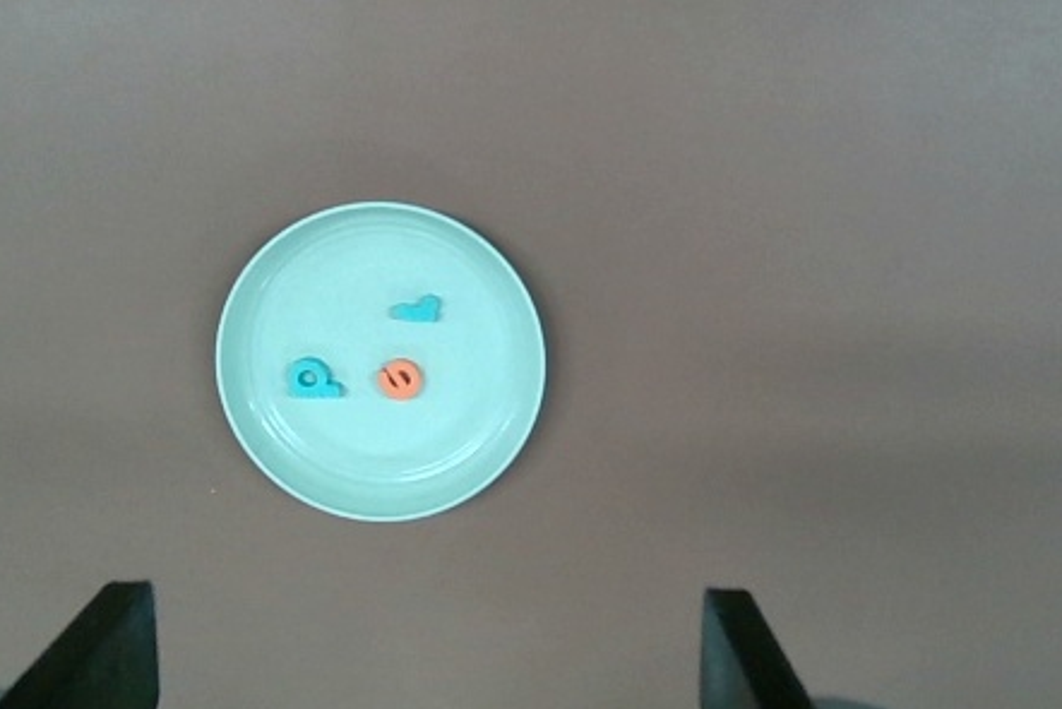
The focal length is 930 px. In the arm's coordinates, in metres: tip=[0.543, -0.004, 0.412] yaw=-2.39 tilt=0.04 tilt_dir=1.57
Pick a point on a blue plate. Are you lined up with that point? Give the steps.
Blue plate: pixel (361, 289)
Going straight down, the gripper lands at: (490, 275)
Error right in the image ≈ -0.080 m
Error up in the image ≈ -0.009 m
Image right, in the arm's axes = (cos(yaw), sin(yaw)) = (cos(-2.39), sin(-2.39)) = (-0.731, -0.683)
Image up, in the arm's axes = (-sin(yaw), cos(yaw)) = (0.683, -0.731)
Move = error right × image right + error up × image up = -0.080 × (-0.731, -0.683) + (-0.009) × (0.683, -0.731) = (0.052, 0.061) m
New position = tip + move = (0.543, -0.004) + (0.052, 0.061) = (0.595, 0.057) m
Distance to move = √(0.052² + 0.061²) = 0.080 m
Lined up (within 0.02 m)? 0.080 ≥ 0.02, so no
